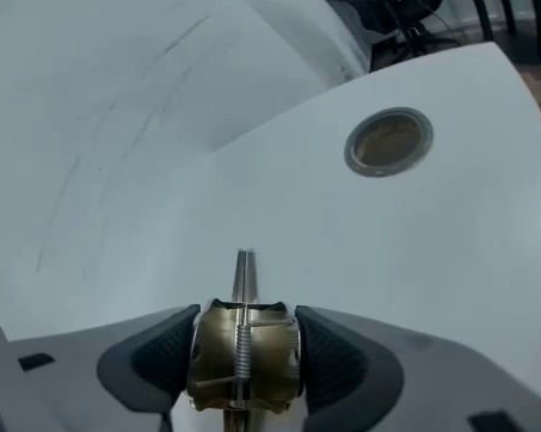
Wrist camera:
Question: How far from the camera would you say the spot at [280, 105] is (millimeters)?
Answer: 681

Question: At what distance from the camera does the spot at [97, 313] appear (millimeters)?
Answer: 331

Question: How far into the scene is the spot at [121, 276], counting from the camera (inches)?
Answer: 14.9

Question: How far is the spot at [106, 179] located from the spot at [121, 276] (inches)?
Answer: 10.5

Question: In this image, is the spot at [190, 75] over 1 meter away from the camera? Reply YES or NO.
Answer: NO

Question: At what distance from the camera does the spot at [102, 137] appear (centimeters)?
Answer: 32.3

